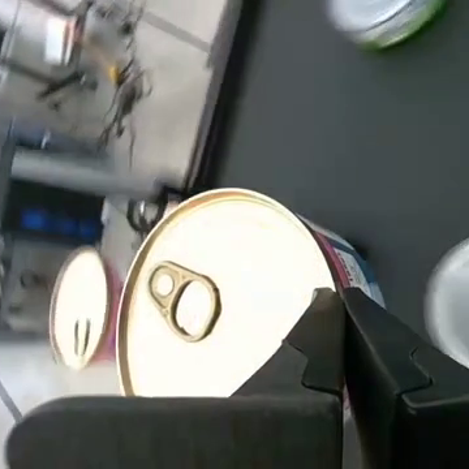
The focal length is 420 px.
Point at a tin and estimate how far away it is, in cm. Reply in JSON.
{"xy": [89, 282], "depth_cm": 31.2}
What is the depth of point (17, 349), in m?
2.82
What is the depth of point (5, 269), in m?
2.53
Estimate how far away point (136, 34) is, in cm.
243.7
